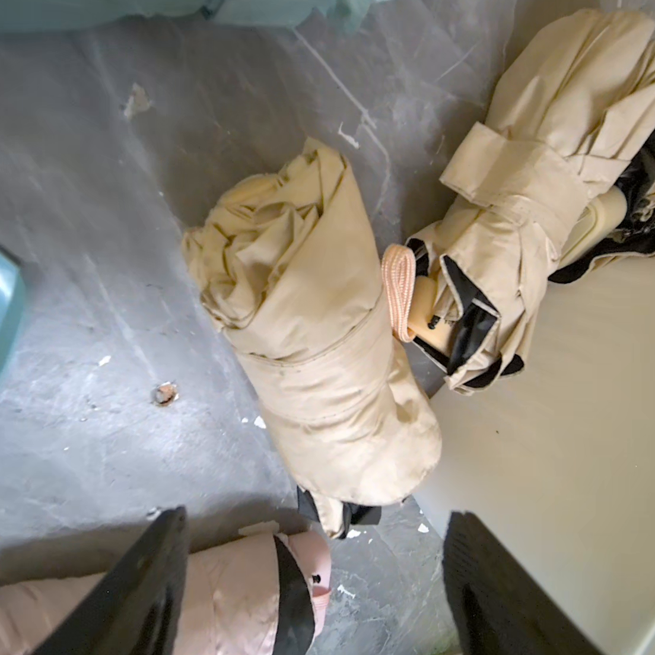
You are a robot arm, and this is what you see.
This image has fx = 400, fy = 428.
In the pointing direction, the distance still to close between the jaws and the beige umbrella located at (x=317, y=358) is 5 cm.
